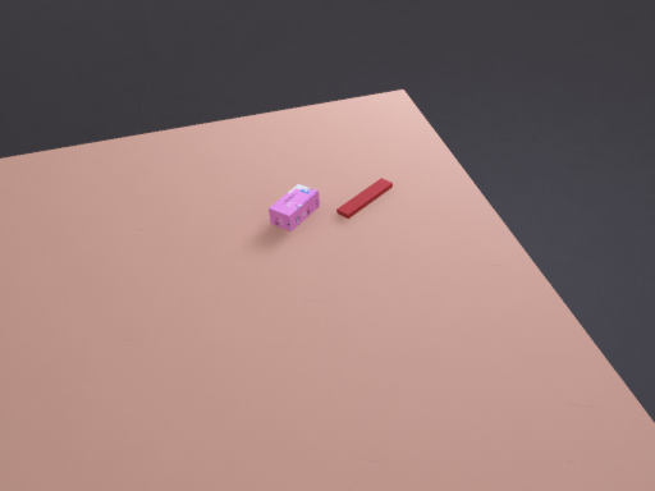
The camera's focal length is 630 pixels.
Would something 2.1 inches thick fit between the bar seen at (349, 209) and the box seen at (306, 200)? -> Nope
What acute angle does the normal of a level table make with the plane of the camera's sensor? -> About 39 degrees
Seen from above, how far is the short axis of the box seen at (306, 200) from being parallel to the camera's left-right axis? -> About 38 degrees
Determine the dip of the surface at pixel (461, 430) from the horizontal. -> About 0 degrees
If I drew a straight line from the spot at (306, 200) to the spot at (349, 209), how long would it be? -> About 2.7 inches
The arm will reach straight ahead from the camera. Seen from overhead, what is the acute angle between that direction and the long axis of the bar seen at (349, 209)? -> About 47 degrees
